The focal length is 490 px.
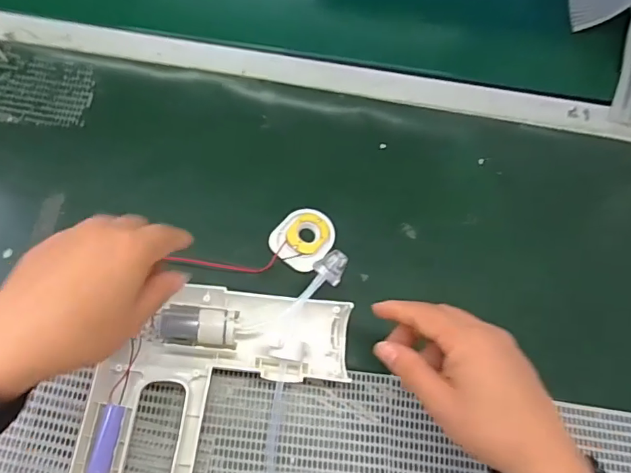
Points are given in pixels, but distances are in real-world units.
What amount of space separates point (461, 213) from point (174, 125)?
291 mm

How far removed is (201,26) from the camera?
216.3cm

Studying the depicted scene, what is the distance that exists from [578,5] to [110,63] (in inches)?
21.29

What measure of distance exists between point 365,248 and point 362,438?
16.6 centimetres

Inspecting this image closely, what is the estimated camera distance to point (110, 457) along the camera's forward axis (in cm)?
32.7

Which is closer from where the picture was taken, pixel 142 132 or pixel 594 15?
pixel 142 132

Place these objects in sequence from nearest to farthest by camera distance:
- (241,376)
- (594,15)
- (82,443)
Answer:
(82,443) → (241,376) → (594,15)

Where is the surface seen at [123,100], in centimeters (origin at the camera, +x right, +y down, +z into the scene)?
(-19.1, -13.4, 47.2)

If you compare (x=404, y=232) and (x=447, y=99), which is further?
(x=447, y=99)

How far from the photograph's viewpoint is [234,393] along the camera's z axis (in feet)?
1.259

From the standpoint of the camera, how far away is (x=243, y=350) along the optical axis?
1.304 feet

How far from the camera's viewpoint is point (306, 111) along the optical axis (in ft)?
1.668

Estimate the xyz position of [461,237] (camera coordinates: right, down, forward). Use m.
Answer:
(0.134, 0.002, 0.492)

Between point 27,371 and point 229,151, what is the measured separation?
1.051ft

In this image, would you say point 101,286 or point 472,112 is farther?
point 472,112

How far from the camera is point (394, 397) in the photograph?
40.9 cm

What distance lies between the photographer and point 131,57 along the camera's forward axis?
0.493 meters

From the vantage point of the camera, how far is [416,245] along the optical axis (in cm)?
47.6

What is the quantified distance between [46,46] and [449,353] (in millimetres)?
471

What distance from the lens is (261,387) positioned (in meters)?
0.388

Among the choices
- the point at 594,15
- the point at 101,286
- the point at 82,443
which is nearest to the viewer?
the point at 101,286

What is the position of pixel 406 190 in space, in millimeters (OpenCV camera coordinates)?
(83, -43, 495)

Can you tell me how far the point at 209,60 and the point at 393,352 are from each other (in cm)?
34.9
